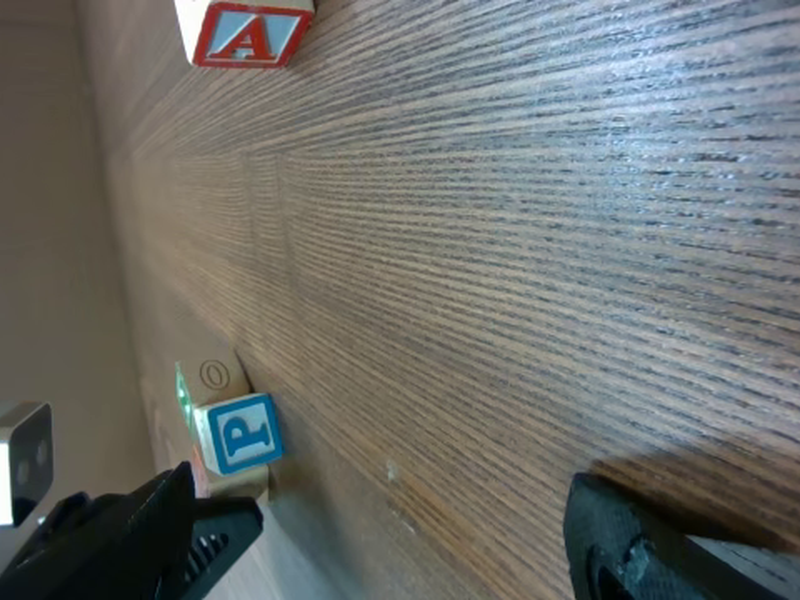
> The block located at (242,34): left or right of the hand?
left
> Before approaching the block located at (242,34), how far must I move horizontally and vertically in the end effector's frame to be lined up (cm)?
left by 3.9, then up by 7.6
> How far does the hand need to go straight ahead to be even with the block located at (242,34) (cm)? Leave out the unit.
9.1
